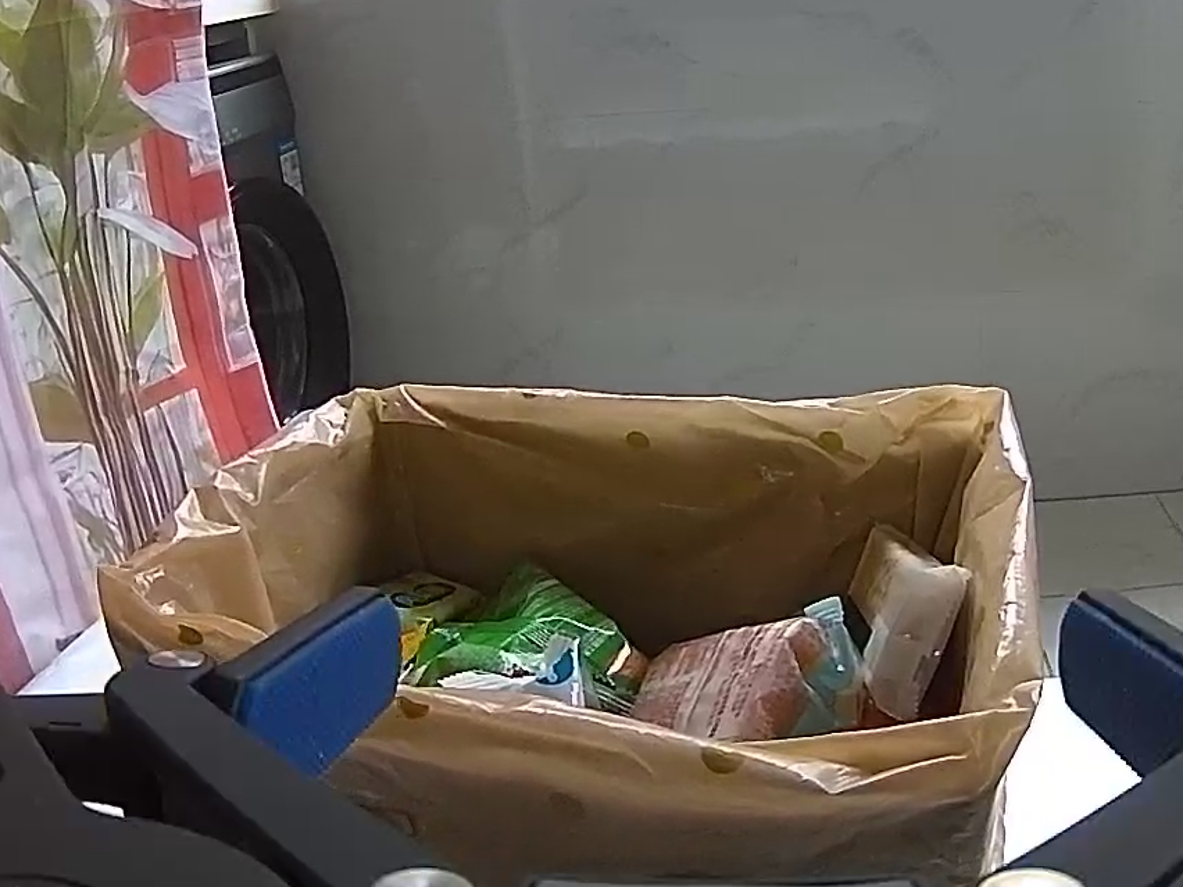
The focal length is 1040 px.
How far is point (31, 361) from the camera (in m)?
0.64
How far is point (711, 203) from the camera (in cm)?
154.5
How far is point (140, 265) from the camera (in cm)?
76.3
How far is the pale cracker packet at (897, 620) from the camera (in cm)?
35.1
